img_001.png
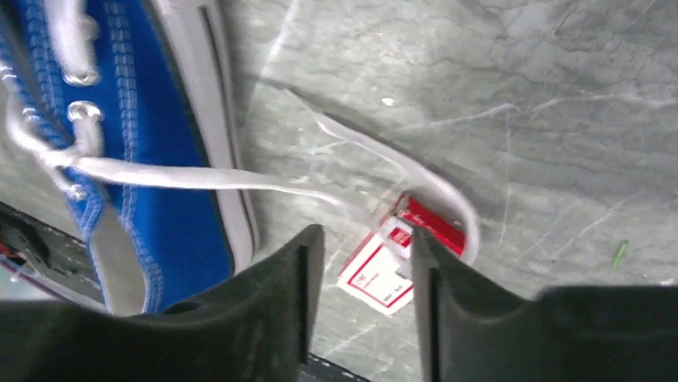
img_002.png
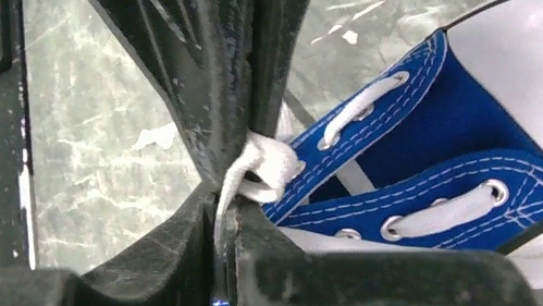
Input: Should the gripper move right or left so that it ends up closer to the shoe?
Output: right
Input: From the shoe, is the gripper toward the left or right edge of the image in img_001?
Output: right
